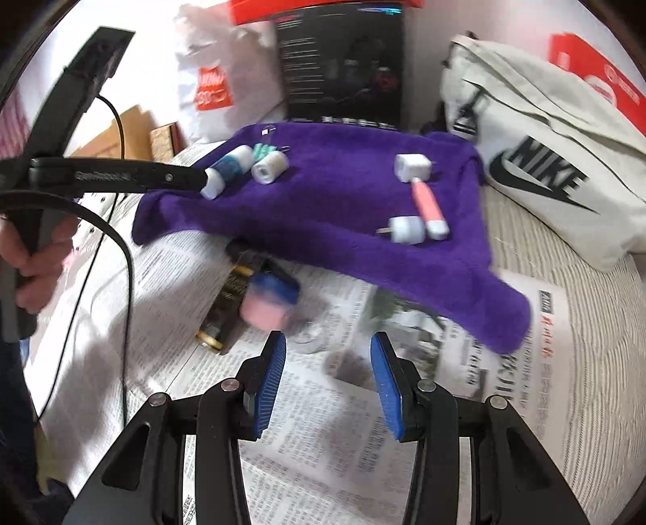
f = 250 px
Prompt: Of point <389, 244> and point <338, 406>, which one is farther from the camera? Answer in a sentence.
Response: Comparing point <338, 406> with point <389, 244>, the object at greater depth is point <389, 244>.

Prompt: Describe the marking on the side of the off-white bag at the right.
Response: A black Nike logo with a swoosh

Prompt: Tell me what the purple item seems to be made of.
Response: Soft, plush fabric

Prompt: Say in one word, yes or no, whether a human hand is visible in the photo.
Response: Yes

